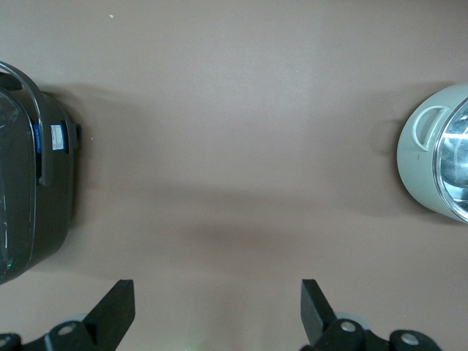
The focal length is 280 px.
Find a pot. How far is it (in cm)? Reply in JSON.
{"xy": [413, 161], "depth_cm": 48.3}
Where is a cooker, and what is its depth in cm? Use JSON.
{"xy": [36, 190], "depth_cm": 46.3}
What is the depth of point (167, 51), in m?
0.552
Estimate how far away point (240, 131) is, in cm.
57.0
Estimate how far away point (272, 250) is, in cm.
60.7
